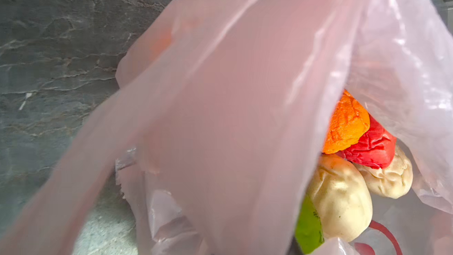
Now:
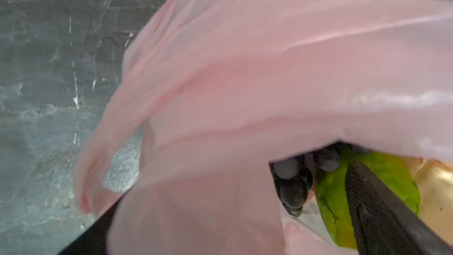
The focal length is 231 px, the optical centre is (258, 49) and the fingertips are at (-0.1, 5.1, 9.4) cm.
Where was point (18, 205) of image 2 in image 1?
out of view
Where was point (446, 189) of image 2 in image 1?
[341, 197]
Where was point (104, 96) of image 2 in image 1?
out of view
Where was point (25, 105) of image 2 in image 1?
out of view
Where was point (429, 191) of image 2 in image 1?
[329, 204]
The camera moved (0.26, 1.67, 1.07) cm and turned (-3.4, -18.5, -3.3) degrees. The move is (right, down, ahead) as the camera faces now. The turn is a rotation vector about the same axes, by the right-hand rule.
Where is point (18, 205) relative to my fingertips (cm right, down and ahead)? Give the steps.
Same point in image 1: out of view, so can't triangulate
Estimated depth ≈ 12.7 cm
Right of the camera ≈ -13.3 cm
Down from the camera ≈ 8.1 cm
Offset = (right, down, depth) - fingertips = (-13.3, 8.1, 12.7) - (-0.1, 5.1, 9.4) = (-13.2, 3.0, 3.3) cm
Would the fingertips close on that exact spot? no
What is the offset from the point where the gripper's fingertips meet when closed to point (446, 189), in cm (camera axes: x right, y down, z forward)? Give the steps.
Same point in image 1: (341, 197)
Lens distortion: small, but non-square pixels can throw off triangulation
Estimated depth ≈ 16.7 cm
Right of the camera ≈ 13.6 cm
Down from the camera ≈ 9.5 cm
Offset = (right, down, depth) - fingertips = (13.6, 9.5, 16.7) - (-0.1, 5.1, 9.4) = (13.7, 4.4, 7.3) cm
Would the fingertips close on that exact spot? no
